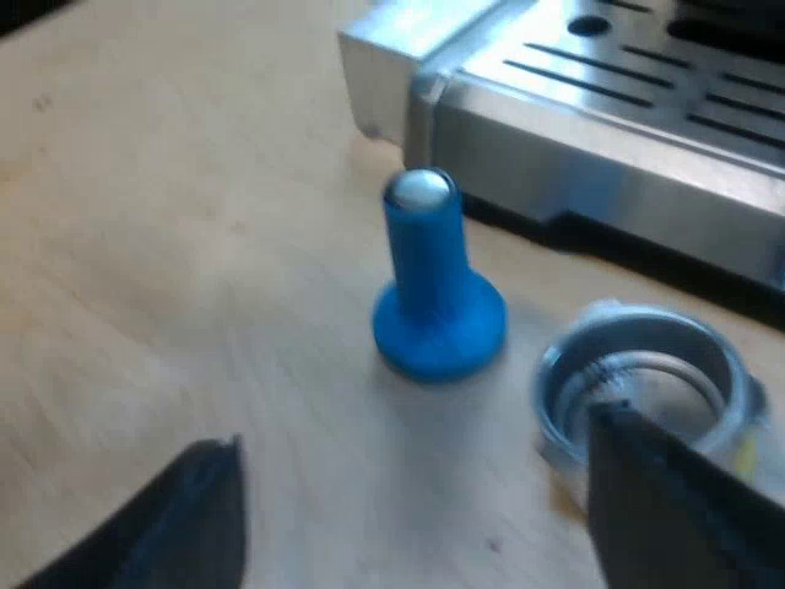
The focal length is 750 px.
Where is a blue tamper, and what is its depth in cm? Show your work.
Position in the image: (439, 318)
Edges: (439, 169), (439, 379)
Apparent size = 379 - 169 = 210 px
Physical size ≈ 7.5 cm
Depth = focal length * physical size / apparent size = 750 * 7.5 / 210 = 26.8 cm
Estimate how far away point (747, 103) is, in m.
0.271
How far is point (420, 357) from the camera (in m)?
0.267
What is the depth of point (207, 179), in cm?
38.0
